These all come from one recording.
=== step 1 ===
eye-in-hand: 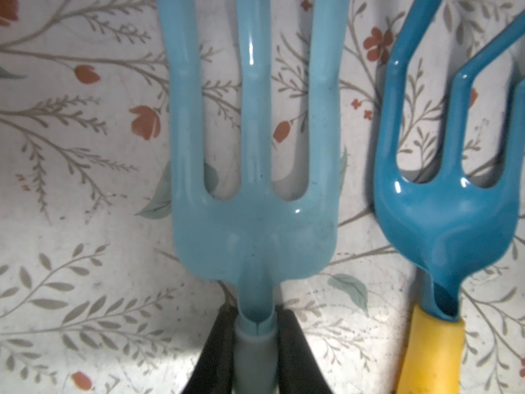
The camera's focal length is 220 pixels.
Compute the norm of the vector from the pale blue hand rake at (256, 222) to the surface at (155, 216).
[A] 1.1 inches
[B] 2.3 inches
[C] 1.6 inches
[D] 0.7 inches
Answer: C
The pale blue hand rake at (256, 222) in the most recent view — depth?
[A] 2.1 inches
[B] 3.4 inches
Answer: B
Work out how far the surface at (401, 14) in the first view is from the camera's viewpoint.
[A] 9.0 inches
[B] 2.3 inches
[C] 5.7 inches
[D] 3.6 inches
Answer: D
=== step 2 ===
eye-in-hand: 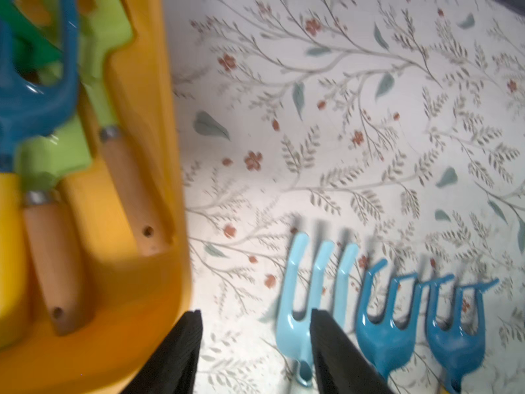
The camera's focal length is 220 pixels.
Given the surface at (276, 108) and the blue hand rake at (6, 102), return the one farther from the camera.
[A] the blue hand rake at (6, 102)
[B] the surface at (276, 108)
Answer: B
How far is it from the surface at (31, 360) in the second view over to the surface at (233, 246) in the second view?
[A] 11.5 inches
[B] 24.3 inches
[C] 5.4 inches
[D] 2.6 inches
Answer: C
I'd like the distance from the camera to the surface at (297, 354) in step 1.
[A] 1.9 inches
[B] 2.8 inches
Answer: B
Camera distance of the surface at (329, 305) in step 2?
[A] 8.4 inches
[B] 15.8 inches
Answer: A
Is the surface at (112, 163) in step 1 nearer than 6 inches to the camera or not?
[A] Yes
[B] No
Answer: A
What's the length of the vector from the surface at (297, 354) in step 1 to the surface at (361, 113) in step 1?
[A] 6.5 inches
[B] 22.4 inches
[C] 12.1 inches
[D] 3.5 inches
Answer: D
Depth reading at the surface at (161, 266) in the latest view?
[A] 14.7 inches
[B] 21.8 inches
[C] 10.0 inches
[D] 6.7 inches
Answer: D
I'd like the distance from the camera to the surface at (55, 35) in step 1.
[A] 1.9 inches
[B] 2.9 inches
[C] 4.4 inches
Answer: B
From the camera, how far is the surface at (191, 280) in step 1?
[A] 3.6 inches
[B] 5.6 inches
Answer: A
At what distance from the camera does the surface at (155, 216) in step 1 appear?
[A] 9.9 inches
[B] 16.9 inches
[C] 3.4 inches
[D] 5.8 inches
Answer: C
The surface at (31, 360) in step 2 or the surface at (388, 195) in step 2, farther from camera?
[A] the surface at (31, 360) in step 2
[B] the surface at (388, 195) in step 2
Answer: B
